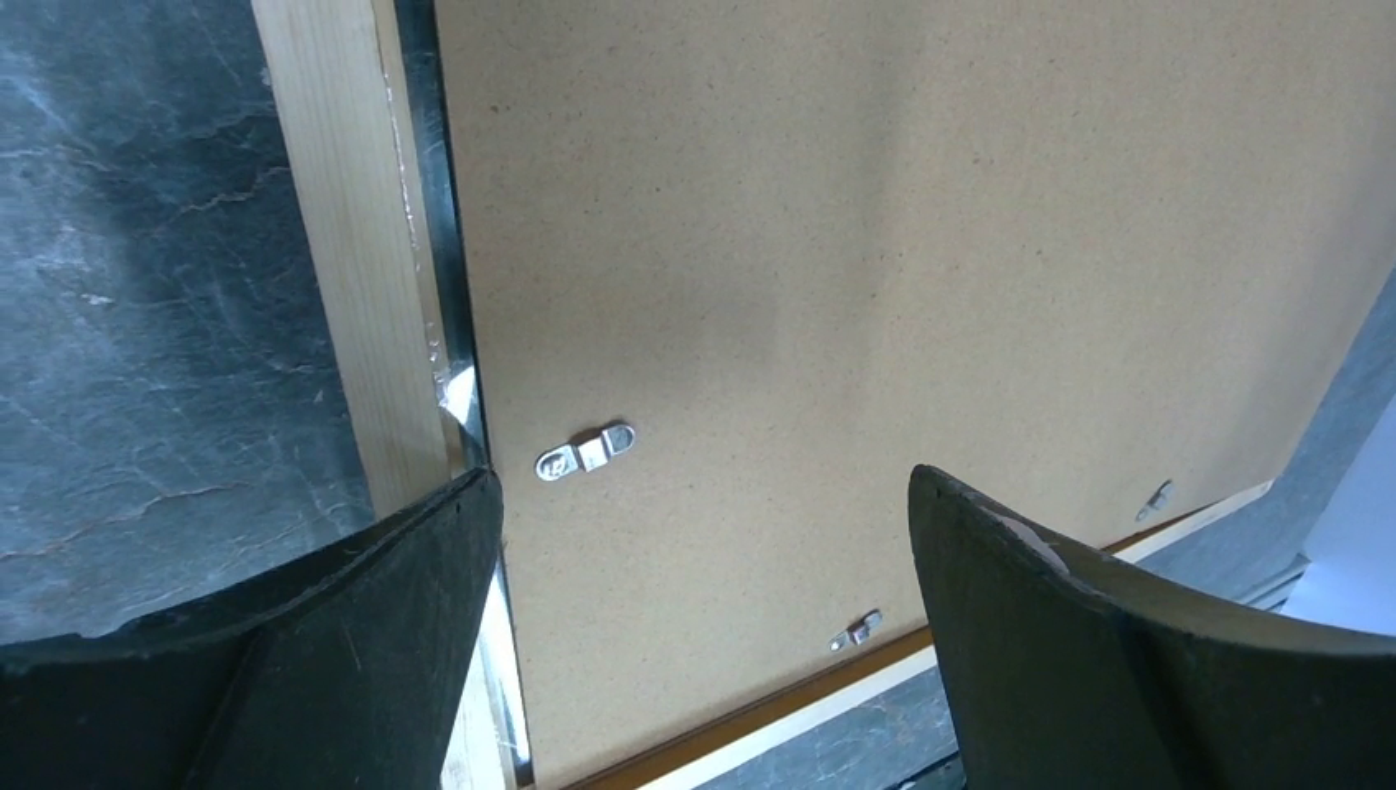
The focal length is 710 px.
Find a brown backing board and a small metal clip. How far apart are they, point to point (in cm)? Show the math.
Brown backing board: pixel (972, 237), depth ≈ 20.1 cm
Small metal clip: pixel (588, 453), depth ≈ 16.7 cm
Difference across the image ≈ 11.8 cm
Depth difference = 20.1 - 16.7 = 3.4 cm
Straight-line distance = √(difference across the image² + depth difference²) = √(11.8² + 3.4²) = 12.3 cm
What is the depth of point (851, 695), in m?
0.279
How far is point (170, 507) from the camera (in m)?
0.133
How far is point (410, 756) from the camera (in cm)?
10.4
